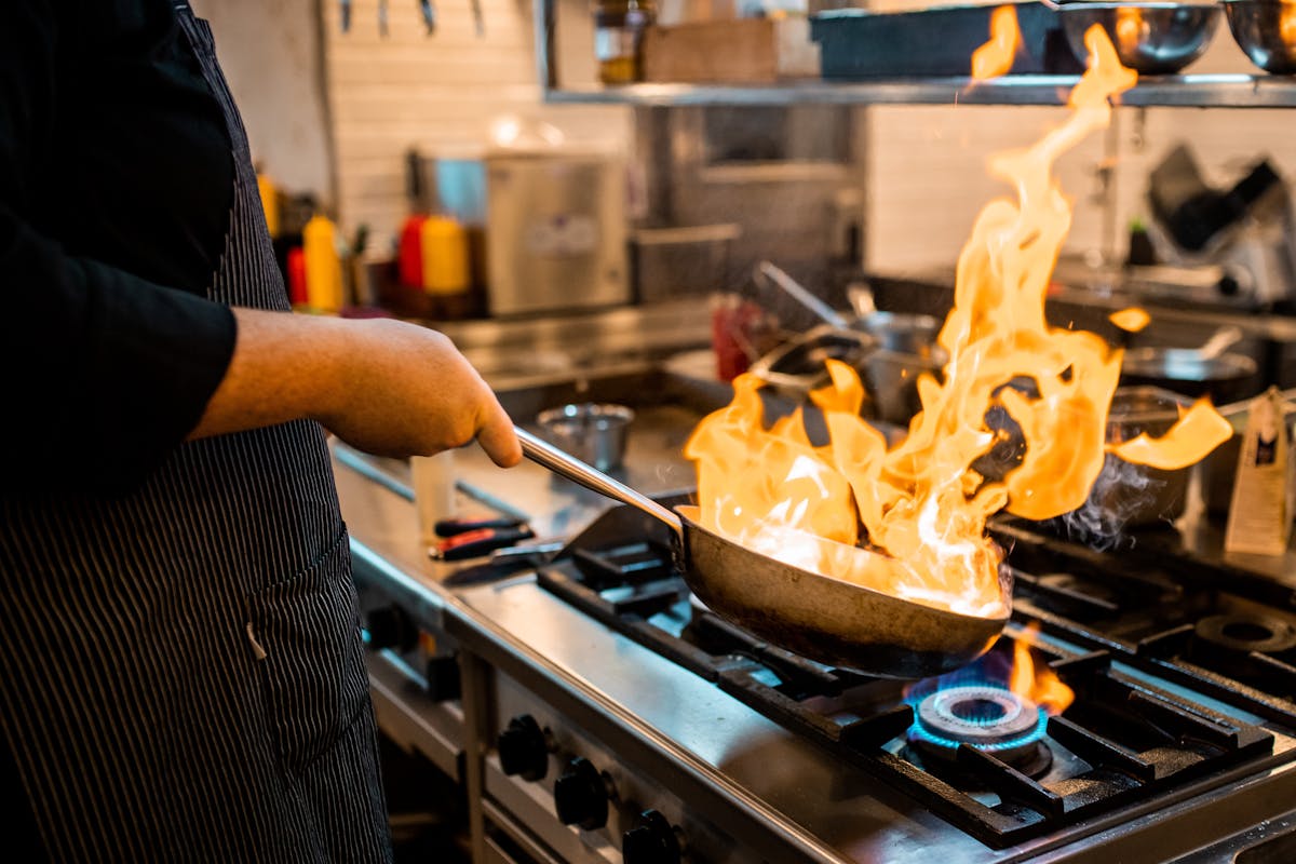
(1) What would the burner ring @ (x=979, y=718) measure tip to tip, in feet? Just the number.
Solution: 0.3
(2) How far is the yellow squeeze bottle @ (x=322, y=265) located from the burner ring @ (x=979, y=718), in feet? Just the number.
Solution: 7.1
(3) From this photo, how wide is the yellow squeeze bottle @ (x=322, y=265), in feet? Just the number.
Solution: 0.2
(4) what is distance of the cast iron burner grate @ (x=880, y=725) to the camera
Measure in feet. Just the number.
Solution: 5.5
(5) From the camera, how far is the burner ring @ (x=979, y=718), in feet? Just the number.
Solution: 5.7
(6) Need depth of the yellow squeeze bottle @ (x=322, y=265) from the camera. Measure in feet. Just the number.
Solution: 12.0
